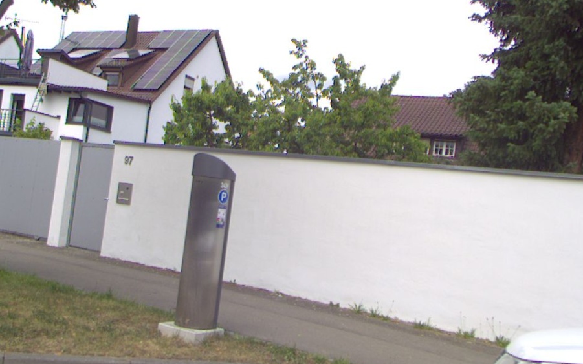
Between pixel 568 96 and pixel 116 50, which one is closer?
pixel 568 96

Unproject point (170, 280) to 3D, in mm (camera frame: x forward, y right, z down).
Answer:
(10214, -1971, 1548)

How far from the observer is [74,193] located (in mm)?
13198

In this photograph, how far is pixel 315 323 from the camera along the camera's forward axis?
331 inches

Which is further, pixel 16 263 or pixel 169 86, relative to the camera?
pixel 169 86

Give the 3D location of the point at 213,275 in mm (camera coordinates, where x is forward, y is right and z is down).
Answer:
(6462, -809, 917)

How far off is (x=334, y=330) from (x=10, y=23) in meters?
5.13

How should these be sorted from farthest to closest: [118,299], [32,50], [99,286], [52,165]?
[32,50]
[52,165]
[99,286]
[118,299]

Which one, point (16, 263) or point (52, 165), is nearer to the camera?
point (16, 263)

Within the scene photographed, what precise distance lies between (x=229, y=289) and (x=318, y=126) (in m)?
10.8

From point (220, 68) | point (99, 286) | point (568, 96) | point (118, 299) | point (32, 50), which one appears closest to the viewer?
point (118, 299)

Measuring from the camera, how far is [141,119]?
1261 inches

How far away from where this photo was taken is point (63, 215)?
13.1 meters

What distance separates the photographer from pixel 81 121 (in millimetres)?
29067

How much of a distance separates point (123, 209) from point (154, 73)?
23.5m

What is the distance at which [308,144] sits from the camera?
20900 mm

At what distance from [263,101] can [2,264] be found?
17685 mm

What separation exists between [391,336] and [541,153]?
354 centimetres

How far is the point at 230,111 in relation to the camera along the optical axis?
74.2 ft

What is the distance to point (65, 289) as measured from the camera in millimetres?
8039

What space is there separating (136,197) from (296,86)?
13872mm

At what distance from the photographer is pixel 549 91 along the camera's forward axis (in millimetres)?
9661

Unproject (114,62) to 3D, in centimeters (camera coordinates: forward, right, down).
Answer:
(3523, -982, -635)
